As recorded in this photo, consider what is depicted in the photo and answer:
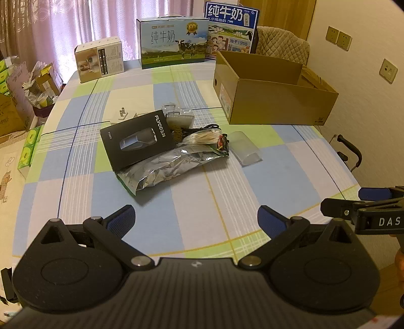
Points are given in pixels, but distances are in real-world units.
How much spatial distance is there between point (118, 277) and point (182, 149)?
269mm

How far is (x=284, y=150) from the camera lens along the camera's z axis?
0.416 meters

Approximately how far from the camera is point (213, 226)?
0.935 ft

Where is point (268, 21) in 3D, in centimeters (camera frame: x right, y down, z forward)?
(36.6, -71.1, 72.0)

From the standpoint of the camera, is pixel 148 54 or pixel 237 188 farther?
pixel 148 54

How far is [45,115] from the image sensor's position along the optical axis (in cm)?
89.2

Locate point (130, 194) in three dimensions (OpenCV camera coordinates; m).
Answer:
(-0.116, 0.057, 0.311)

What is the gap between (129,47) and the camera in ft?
4.411

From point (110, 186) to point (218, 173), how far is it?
0.668 feet

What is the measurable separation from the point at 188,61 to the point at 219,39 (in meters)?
0.170

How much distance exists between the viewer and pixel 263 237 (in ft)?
0.904

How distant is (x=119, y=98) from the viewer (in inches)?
20.23

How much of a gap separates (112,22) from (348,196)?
1.785 m

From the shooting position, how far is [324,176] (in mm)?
370

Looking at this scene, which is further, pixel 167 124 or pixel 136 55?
pixel 136 55

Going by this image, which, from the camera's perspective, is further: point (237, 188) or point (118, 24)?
point (118, 24)

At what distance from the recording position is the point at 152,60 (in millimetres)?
647
